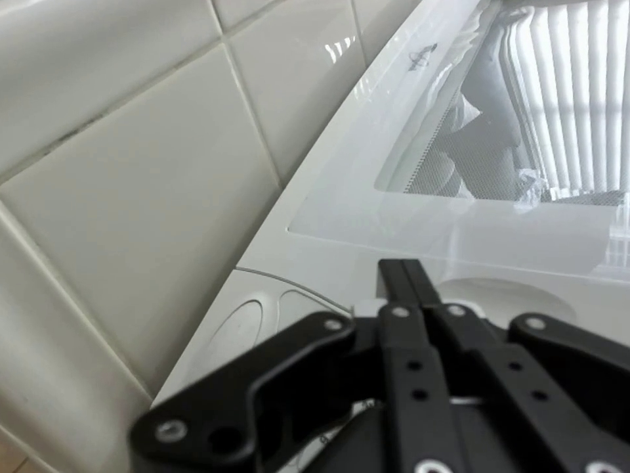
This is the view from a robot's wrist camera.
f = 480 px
- Can you see whether the oval button at pixel x=237, y=328 or the point at x=384, y=443 is farther from the camera?
- the oval button at pixel x=237, y=328
- Report the depth value at the point at x=111, y=422. Roughly is fine.
- ~23 centimetres
- Which is nearer to the camera, would you say: the point at x=433, y=99 or the door at pixel x=510, y=227?
- the door at pixel x=510, y=227
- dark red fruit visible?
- no
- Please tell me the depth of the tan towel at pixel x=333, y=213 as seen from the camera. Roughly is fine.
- I can't see the tan towel here.
